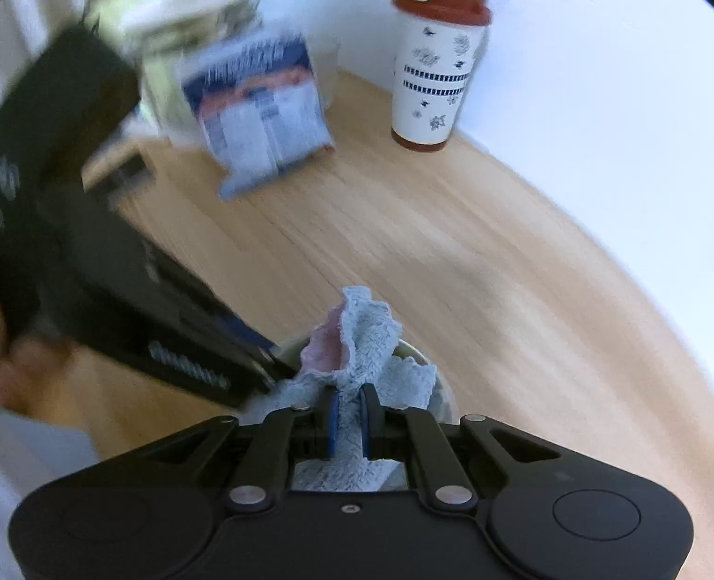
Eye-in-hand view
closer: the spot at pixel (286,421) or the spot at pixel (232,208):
spot at pixel (286,421)
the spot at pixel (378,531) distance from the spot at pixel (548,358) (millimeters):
274
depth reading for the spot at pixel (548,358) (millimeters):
263
